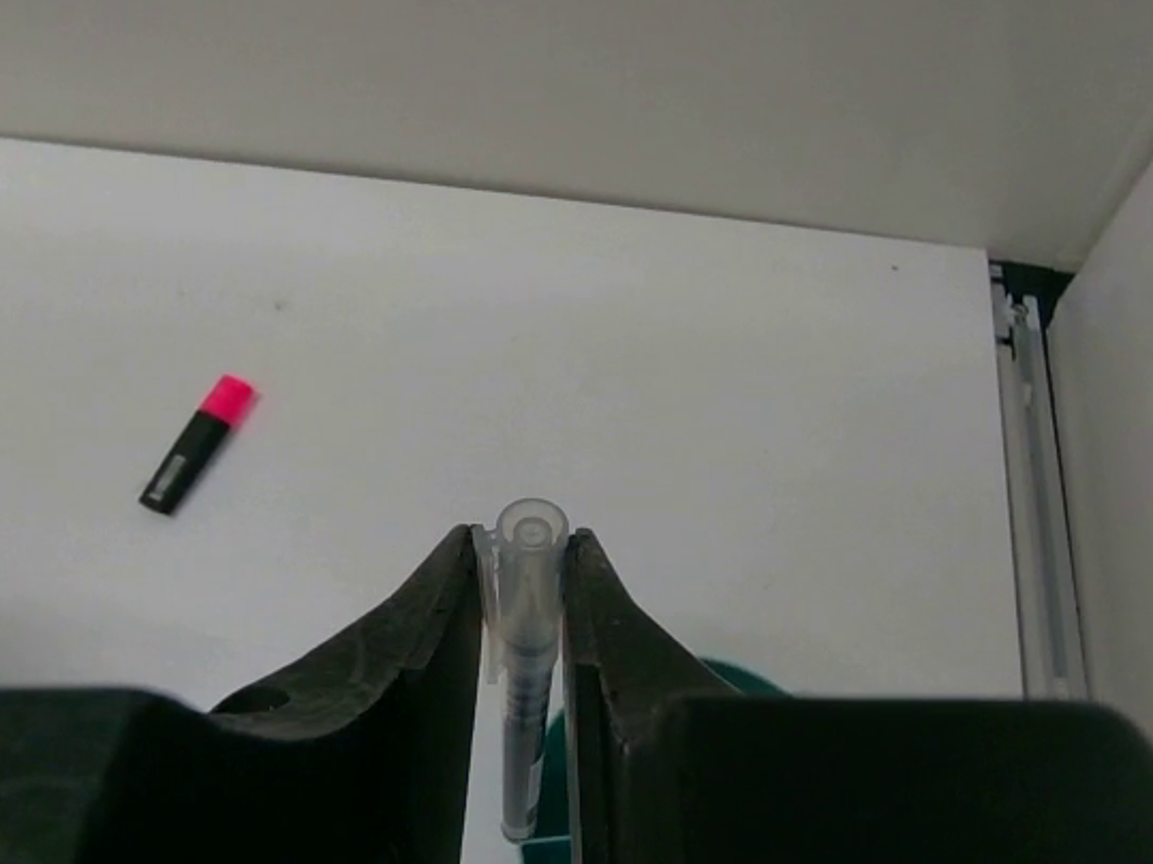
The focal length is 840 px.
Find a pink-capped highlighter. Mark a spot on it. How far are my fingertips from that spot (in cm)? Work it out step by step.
Where the fingertips would meet: pixel (522, 547), depth ≈ 14.9 cm
Pink-capped highlighter: pixel (225, 407), depth ≈ 57.4 cm
Forward = object depth − fingertip depth = 57.4 − 14.9 = 42.5 cm
Right of the fingertips ≈ -22.0 cm
Down from the fingertips ≈ -4.1 cm
Straight-line distance = √(forward² + right² + down²) = √(42.5² + (-22.0)² + (-4.1)²) = 48.0 cm
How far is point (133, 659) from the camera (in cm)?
49.9
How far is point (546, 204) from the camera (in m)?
0.679
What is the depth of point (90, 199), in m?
0.701
